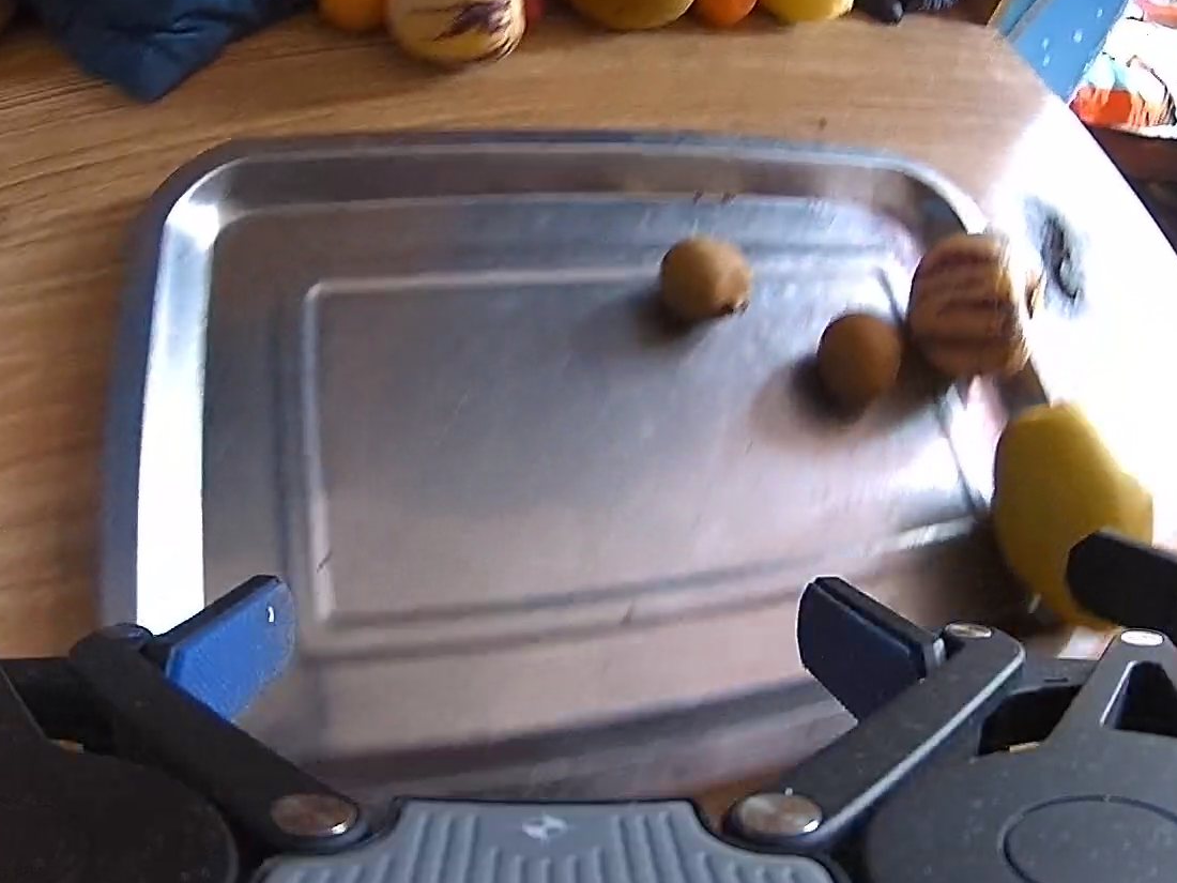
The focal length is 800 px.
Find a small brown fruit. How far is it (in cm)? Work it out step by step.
Position in the image: (702, 275)
Edge pixels: (705, 237), (705, 320)
Size in pixels = 320 − 237 = 83 px
True size ≈ 2.5 cm
Depth = focal length × true size ÷ size in pixels = 800 × 2.5 ÷ 83 = 24.1 cm
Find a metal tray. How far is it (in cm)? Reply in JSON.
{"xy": [406, 381], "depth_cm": 22.2}
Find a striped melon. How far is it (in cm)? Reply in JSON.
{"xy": [453, 10], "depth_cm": 25.8}
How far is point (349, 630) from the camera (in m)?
0.186
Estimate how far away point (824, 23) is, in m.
0.361
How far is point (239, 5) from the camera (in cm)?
27.1
